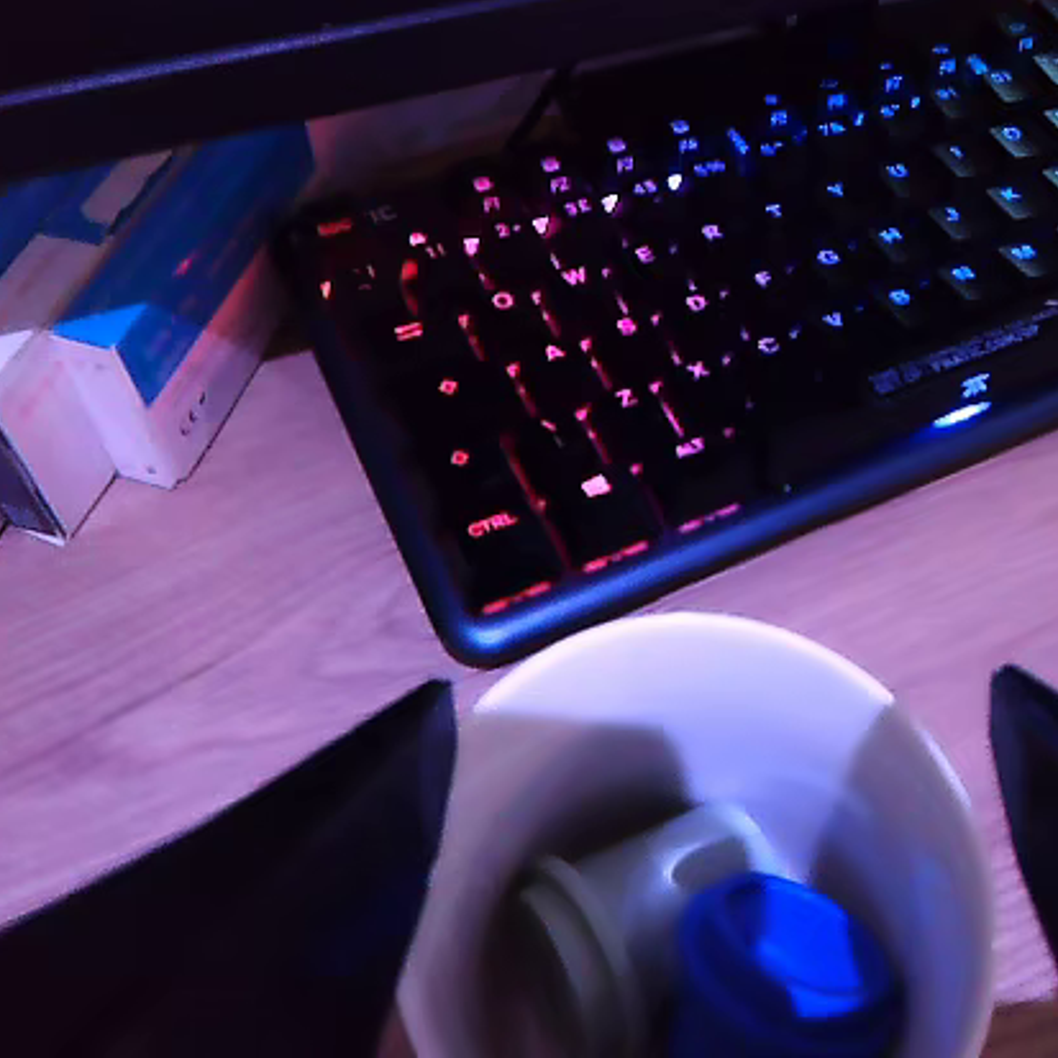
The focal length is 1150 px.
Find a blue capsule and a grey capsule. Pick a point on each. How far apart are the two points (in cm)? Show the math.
Blue capsule: pixel (777, 967), depth ≈ 18.3 cm
Grey capsule: pixel (603, 903), depth ≈ 19.5 cm
Offset across the image ≈ 2.9 cm
Depth offset = 19.5 - 18.3 = 1.2 cm
Distance = √(offset across the image² + depth offset²) = √(2.9² + 1.2²) = 3.1 cm
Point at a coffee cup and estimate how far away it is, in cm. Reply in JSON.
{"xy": [920, 815], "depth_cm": 17.3}
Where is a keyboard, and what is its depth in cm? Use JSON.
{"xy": [920, 265], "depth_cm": 29.4}
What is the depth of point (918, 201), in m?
0.307
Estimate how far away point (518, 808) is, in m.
0.189
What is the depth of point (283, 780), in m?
0.103
